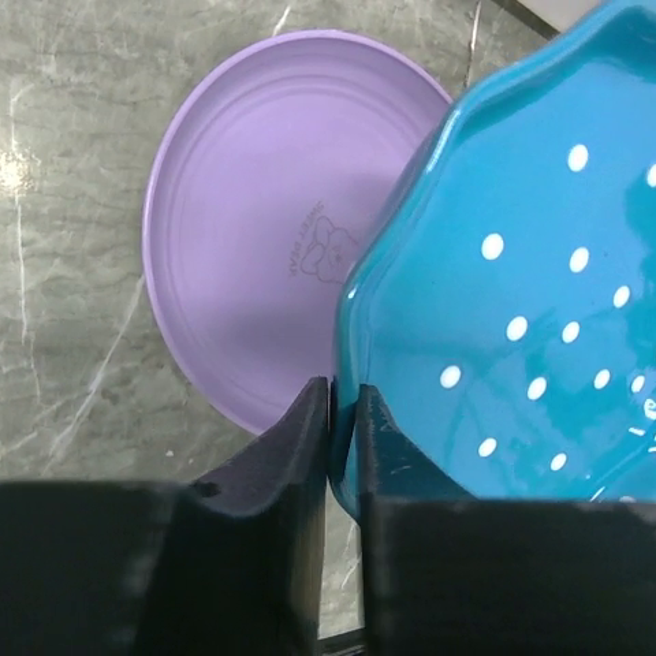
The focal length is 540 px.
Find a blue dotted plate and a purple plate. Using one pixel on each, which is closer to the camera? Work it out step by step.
Blue dotted plate: at (607, 192), depth ≈ 16.8 cm
Purple plate: at (282, 157), depth ≈ 26.3 cm
Comparison: 16.8 < 26.3
Answer: blue dotted plate
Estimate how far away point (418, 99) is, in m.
0.280
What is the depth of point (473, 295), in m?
0.158
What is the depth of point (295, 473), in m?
0.085
